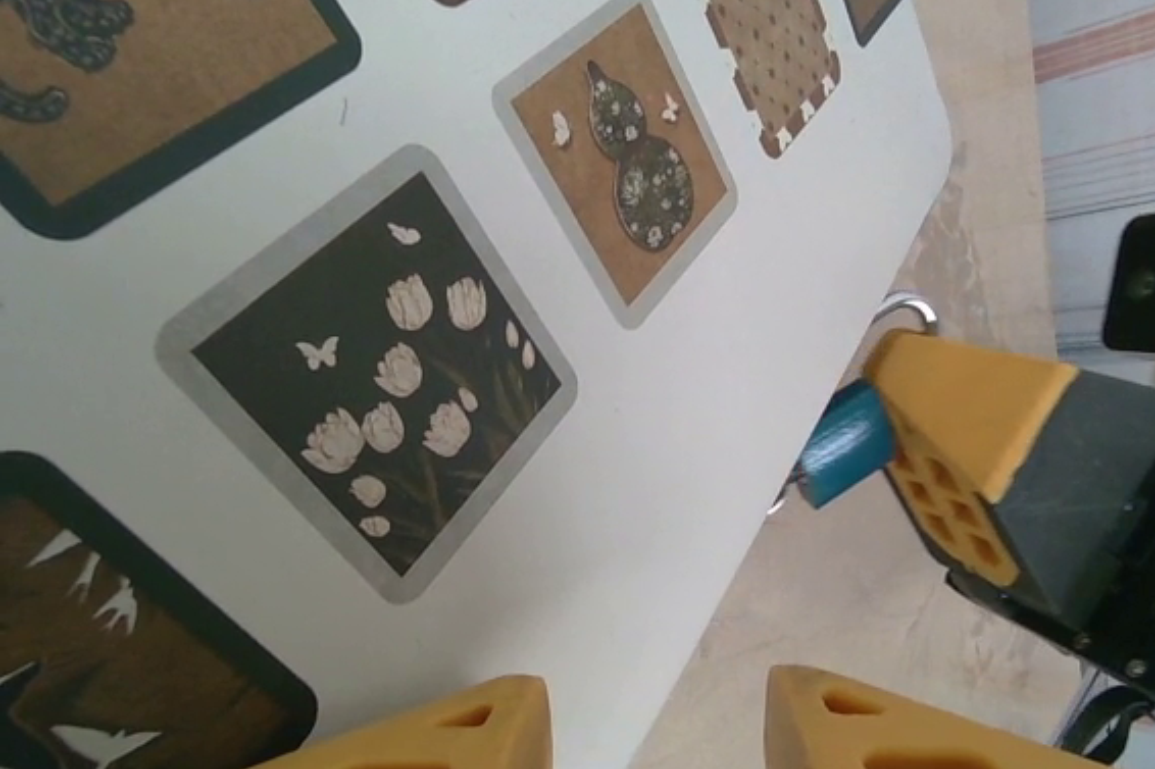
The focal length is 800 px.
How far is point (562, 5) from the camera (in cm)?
10.8
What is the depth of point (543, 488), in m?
0.105
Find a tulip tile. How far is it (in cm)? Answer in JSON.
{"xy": [376, 362], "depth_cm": 8.7}
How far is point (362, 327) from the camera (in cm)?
8.6
